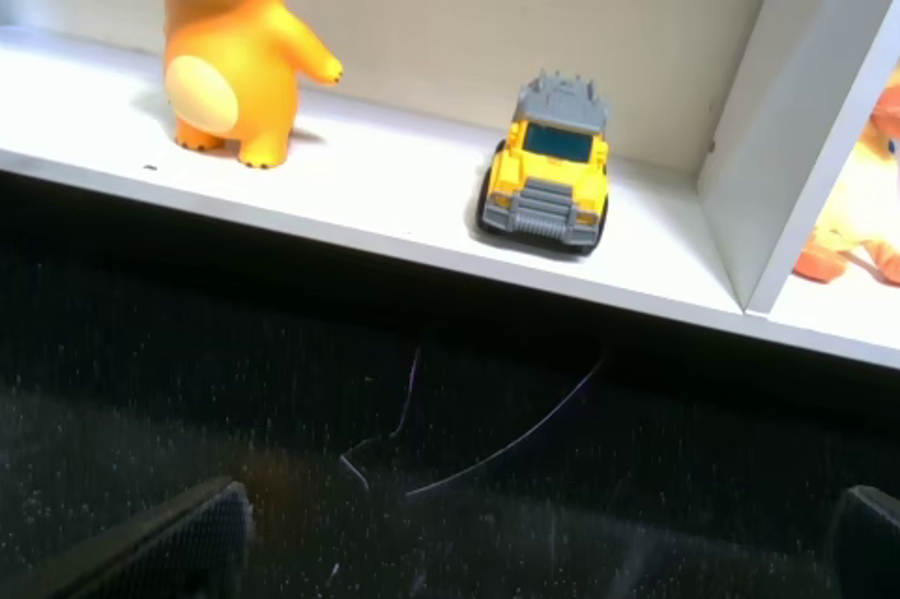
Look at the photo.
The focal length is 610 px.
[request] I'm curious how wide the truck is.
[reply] approx. 5.2 centimetres
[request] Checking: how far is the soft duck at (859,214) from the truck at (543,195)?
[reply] approx. 19.3 centimetres
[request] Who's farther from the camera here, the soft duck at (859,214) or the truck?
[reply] the soft duck
